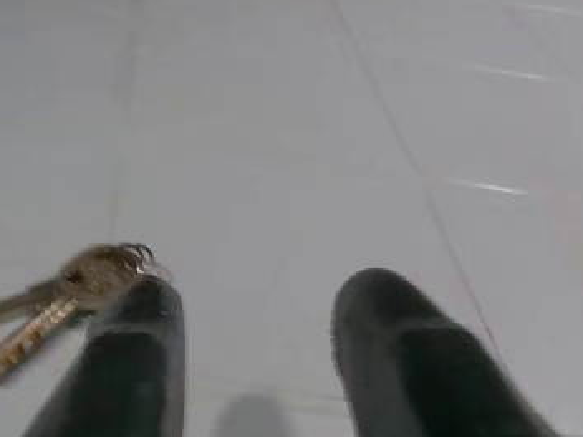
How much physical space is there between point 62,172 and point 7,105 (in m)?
0.05

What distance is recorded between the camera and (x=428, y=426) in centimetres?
6.8

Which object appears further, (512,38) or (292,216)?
(512,38)

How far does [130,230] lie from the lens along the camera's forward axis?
19.9 centimetres

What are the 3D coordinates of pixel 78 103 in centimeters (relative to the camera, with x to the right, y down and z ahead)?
(-8.2, -4.5, 25.5)

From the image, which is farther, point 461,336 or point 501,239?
point 501,239

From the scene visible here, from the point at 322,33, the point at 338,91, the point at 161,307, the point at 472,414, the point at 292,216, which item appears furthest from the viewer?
the point at 322,33

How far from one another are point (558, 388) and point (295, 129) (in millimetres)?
135

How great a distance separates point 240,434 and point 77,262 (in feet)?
0.22

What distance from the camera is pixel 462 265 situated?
0.21 meters

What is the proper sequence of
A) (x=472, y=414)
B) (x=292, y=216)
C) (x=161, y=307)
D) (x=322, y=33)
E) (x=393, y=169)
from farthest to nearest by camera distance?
1. (x=322, y=33)
2. (x=393, y=169)
3. (x=292, y=216)
4. (x=161, y=307)
5. (x=472, y=414)

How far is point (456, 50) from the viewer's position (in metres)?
0.36

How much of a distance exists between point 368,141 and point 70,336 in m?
0.15

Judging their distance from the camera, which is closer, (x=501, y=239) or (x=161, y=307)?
(x=161, y=307)

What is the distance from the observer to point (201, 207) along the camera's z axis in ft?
0.70

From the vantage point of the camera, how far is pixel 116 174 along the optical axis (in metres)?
0.22

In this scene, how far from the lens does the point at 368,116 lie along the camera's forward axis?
0.29 m

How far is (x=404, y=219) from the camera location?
0.756ft

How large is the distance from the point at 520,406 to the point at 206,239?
0.14 meters

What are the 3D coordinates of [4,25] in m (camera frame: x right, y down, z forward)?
(-0.132, -0.089, 0.301)

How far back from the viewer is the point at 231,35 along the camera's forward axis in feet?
1.08

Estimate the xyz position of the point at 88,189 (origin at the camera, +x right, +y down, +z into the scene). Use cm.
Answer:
(-6.5, -0.9, 21.1)
